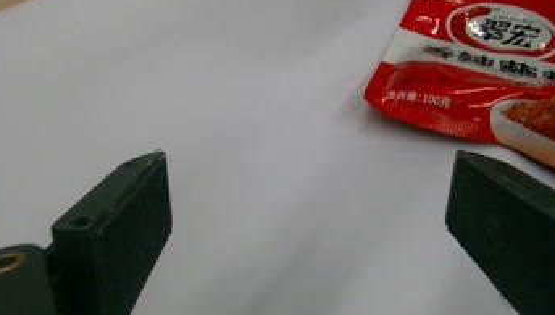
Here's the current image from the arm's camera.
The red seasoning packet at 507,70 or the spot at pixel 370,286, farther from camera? red seasoning packet at 507,70
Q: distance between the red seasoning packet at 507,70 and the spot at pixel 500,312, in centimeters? 17.4
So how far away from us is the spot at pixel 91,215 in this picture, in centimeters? 6.5
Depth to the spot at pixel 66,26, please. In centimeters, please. 30.6
